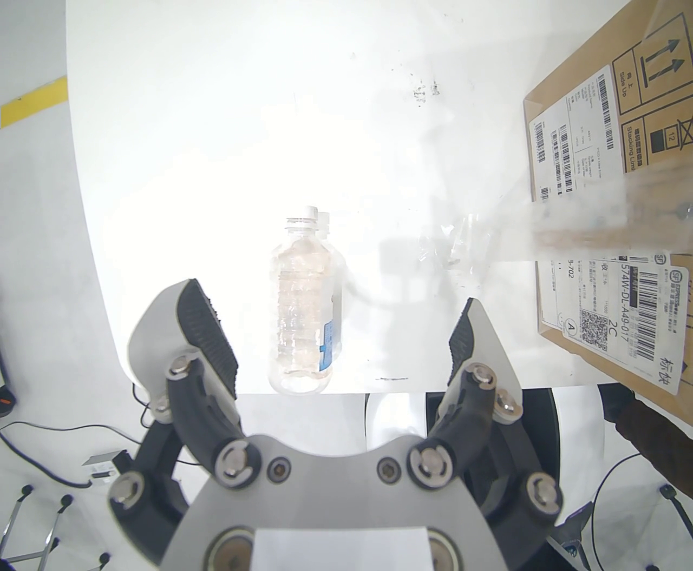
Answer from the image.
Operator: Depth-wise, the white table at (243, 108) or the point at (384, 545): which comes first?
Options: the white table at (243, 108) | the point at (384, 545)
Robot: the point at (384, 545)
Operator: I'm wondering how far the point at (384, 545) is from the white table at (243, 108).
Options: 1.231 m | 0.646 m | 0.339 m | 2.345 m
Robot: 0.339 m
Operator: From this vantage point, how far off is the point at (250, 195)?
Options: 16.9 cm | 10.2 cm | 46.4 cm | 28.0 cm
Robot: 28.0 cm
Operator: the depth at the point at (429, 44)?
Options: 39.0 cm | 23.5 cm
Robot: 23.5 cm
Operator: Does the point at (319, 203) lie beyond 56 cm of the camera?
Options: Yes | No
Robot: No
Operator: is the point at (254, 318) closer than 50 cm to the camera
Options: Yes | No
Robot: Yes
